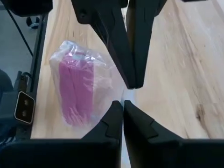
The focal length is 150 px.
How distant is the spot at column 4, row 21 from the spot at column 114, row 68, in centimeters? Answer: Around 159 centimeters.
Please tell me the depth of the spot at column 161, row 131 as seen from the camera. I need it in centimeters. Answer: 6 centimeters, roughly.
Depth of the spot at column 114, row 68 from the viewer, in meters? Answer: Its depth is about 0.30 meters.
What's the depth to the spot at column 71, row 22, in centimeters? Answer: Roughly 36 centimeters.
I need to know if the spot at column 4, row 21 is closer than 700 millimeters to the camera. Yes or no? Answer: No
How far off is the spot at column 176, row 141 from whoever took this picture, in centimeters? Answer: About 4 centimeters.
